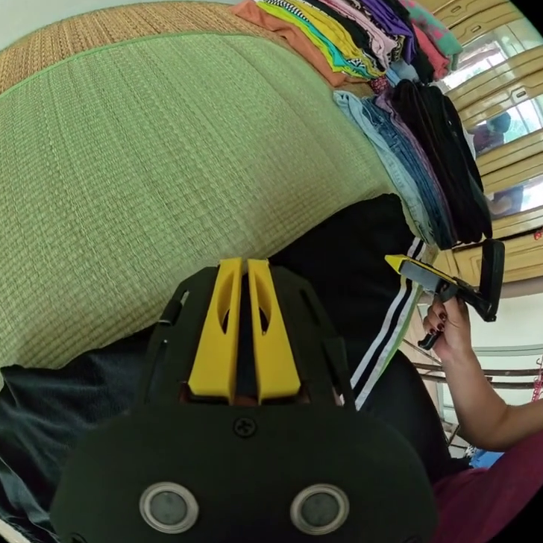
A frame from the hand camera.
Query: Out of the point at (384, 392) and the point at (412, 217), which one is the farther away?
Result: the point at (412, 217)
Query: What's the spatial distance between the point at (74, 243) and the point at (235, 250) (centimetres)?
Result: 27.4 cm
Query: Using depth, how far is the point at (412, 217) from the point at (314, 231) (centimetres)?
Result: 57.0 cm
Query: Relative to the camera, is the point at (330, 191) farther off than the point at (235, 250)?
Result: yes
